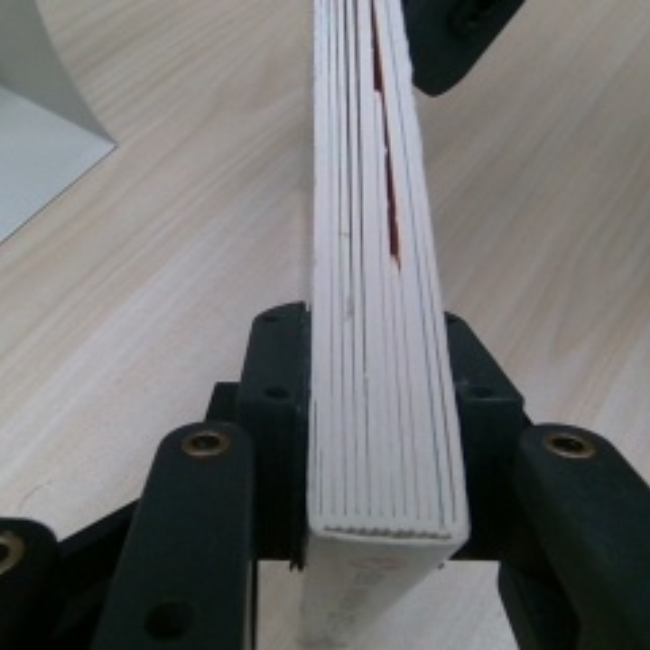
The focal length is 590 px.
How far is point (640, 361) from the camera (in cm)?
22.4
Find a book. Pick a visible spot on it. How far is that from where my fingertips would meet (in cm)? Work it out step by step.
Where the fingertips would meet: at (356, 364), depth ≈ 11.4 cm
Book: at (388, 510), depth ≈ 6.8 cm
Ahead = object depth - fingertip depth = 6.8 - 11.4 = -4.6 cm
Right of the fingertips ≈ 0.0 cm
Down from the fingertips ≈ 1.4 cm
Distance = sqrt(ahead^2 + right^2 + down^2) = sqrt((-4.6)^2 + 0.0^2 + 1.4^2) = 4.8 cm
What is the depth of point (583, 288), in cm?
24.2
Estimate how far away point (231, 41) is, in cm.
31.9
